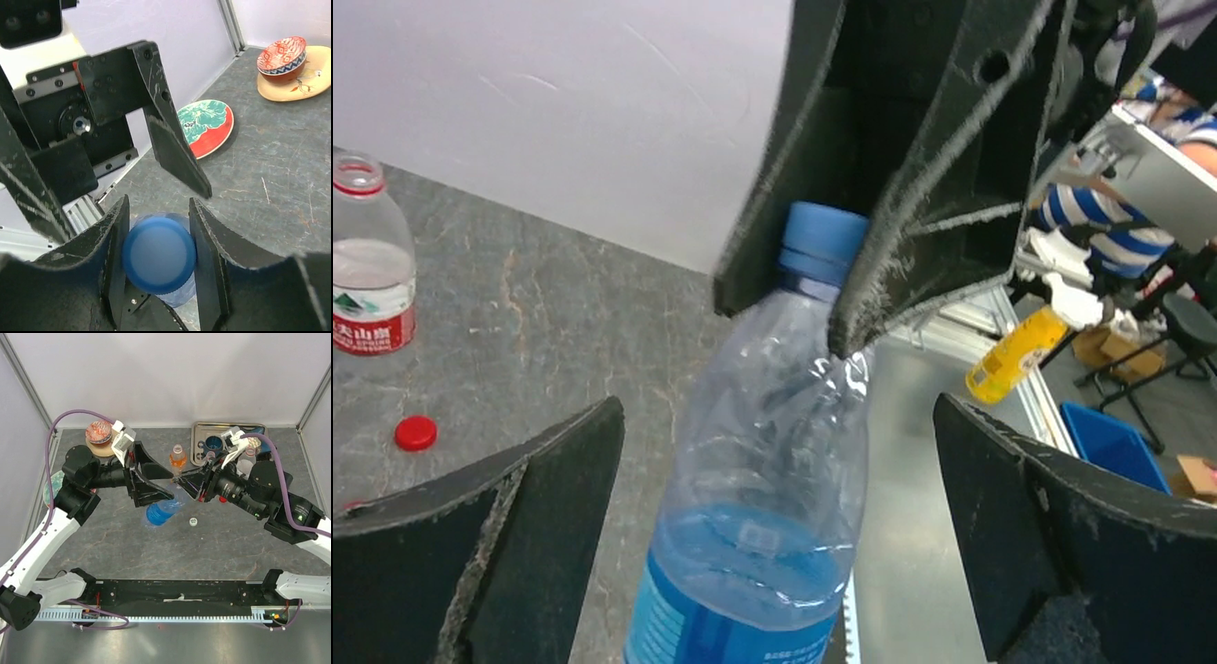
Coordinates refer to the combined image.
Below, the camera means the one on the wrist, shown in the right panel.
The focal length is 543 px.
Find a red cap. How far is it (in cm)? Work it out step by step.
Location: (416, 433)
Opposite edges: (415, 415), (415, 451)
Size in pixels = 451 − 415 = 36 px
Physical size ≈ 3.3 cm
Depth = focal length × physical size / size in pixels = 543 × 3.3 / 36 = 49.8 cm
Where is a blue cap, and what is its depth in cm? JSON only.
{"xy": [822, 239], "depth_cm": 14.2}
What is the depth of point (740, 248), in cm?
14.6
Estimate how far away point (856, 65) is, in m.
0.173
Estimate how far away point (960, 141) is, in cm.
13.3
